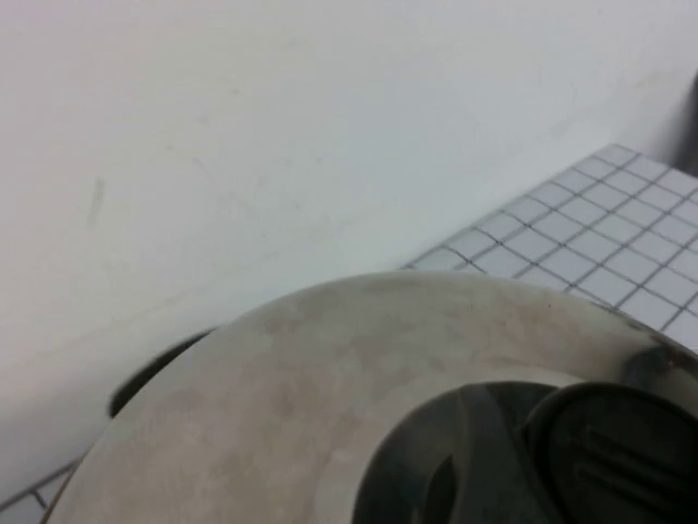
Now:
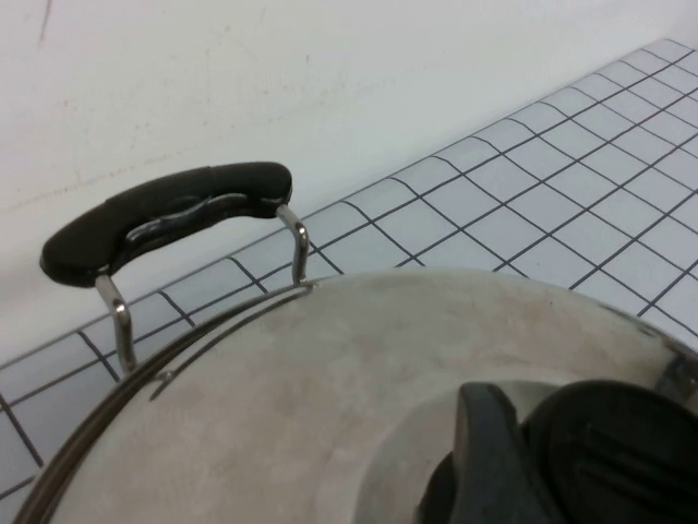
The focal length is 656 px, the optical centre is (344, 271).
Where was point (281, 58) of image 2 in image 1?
[274, 211]
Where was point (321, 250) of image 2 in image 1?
hidden
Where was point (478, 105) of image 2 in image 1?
[444, 222]
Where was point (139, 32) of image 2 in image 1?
[161, 210]
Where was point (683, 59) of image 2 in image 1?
[628, 162]
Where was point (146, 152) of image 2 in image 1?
[166, 297]
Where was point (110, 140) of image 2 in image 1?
[138, 292]
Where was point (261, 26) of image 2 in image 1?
[256, 191]
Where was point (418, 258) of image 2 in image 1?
hidden
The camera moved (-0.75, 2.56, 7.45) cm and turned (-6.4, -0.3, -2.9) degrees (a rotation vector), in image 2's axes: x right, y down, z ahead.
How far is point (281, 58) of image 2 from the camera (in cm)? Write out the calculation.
Same point in image 1: (274, 211)
Lens distortion: small
With the camera's turn undone = (274, 211) rotated by (6.4, 0.3, 2.9) degrees = (281, 133)
Parallax in y = 133 - 58 = 75 px
Pixels from centre = 133 - 271 = -138 px
Depth = (focal length * move down - pixels from centre * move ahead) / parallax = (656 * 2.56 - (-138) * 7.45) / 75 = (1679.36 - (-1028.1)) / 75 = 2707.46 / 75 = 36.1 cm
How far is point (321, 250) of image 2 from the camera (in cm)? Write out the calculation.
Same point in image 1: hidden, so can't triangulate
Depth: about 43.0 cm
